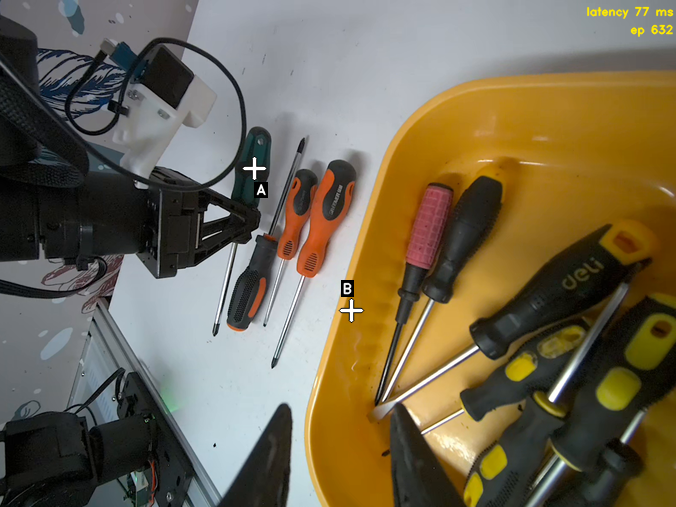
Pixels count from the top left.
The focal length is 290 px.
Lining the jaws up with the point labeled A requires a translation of 3.1 inches left and 1.4 inches up.
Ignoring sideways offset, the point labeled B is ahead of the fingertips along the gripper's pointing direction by 3.3 inches.
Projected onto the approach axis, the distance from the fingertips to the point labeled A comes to 8.3 inches.
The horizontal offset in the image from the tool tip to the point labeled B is 0.3 inches right.
